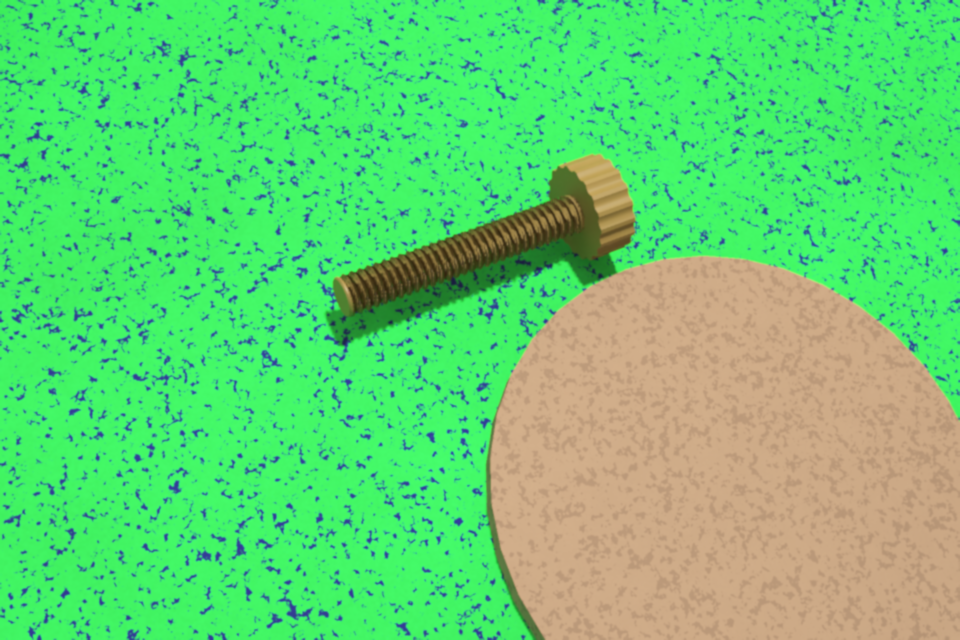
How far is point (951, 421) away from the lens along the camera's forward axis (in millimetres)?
287

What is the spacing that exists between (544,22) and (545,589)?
124mm

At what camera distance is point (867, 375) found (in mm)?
288

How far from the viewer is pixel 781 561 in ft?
0.877

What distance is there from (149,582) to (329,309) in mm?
60

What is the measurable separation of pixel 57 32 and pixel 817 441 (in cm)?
16.6

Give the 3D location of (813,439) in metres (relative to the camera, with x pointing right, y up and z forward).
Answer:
(0.063, -0.023, 0.279)

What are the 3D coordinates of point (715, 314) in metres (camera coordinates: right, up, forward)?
(0.046, 0.001, 0.286)

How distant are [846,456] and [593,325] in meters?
0.054

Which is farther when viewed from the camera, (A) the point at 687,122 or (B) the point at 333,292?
(A) the point at 687,122

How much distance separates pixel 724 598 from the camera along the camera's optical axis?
262mm

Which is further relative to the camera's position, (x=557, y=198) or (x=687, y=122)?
(x=687, y=122)

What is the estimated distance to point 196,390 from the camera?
262 mm

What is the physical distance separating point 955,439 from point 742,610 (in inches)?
2.32

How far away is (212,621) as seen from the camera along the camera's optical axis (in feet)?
0.806

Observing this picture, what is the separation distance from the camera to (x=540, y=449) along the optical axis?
267mm

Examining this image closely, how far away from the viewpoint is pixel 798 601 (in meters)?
0.265

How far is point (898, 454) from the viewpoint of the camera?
0.282 meters

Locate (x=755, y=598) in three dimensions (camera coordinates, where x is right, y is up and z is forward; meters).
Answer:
(0.049, -0.050, 0.263)

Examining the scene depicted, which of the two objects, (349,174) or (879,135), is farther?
(879,135)

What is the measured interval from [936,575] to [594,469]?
67mm
